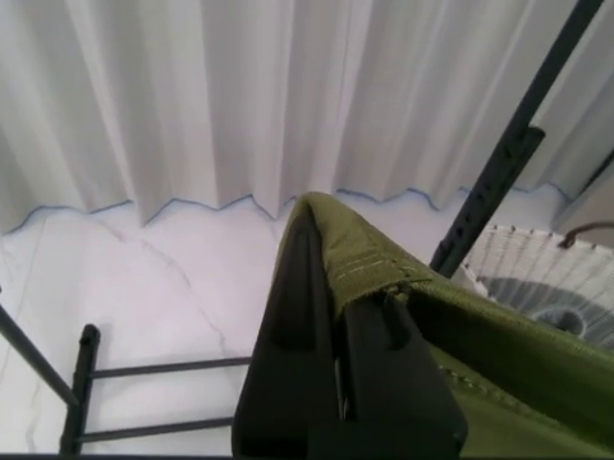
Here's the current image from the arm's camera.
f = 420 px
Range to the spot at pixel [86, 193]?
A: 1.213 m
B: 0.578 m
A
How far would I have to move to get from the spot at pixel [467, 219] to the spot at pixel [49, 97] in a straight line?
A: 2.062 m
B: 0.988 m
B
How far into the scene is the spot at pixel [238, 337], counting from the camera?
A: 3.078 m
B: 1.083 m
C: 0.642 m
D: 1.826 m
B
